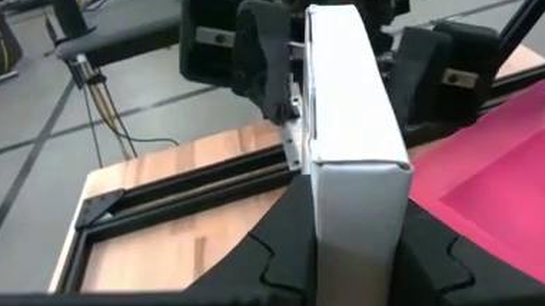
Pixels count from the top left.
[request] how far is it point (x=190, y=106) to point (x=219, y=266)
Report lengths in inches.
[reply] Around 111.9 inches
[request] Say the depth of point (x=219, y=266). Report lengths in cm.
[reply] Around 6.7 centimeters
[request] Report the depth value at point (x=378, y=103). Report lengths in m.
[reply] Around 0.086 meters
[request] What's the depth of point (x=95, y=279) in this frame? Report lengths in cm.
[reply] Around 59.2 centimeters
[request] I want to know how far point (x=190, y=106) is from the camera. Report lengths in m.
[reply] Around 2.851 meters
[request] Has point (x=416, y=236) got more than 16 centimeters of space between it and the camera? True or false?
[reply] False
